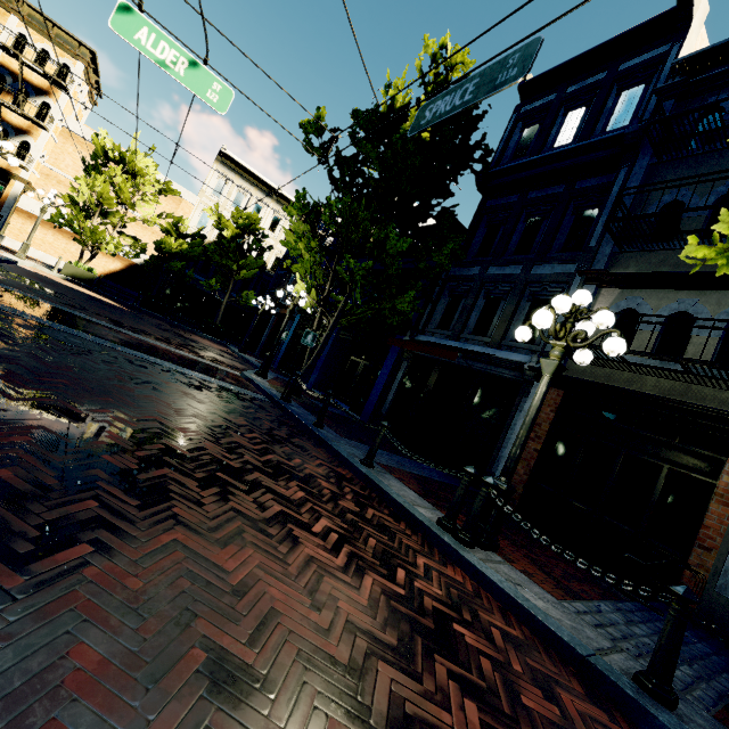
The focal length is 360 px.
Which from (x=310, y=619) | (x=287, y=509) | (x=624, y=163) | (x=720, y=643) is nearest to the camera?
(x=310, y=619)

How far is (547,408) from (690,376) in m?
2.68

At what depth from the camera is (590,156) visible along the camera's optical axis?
10.5 m

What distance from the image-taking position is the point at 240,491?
11.6ft

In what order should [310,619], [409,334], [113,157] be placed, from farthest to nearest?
[113,157] → [409,334] → [310,619]

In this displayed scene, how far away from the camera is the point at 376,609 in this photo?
2613 millimetres

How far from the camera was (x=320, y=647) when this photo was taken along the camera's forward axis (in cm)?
203

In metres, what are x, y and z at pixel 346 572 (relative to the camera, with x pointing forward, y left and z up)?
(2.94, 0.14, -1.67)

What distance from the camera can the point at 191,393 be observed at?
6590 mm

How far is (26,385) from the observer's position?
12.3 feet

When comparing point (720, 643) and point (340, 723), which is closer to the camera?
point (340, 723)

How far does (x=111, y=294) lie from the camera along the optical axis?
21.4 metres

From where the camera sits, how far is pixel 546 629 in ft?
10.6

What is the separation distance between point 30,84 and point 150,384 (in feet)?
86.2

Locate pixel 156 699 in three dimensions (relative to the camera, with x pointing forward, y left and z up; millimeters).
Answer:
(1408, 803, -1296)

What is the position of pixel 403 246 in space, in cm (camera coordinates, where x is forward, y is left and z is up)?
(972, -105, 314)

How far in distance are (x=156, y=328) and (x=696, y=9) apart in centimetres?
1978

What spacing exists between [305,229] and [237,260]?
11728mm

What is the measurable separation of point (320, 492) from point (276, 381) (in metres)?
10.3

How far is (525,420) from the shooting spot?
16.0 feet

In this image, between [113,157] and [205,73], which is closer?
[205,73]

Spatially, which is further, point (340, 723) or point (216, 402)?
point (216, 402)

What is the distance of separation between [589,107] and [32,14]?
28.7m
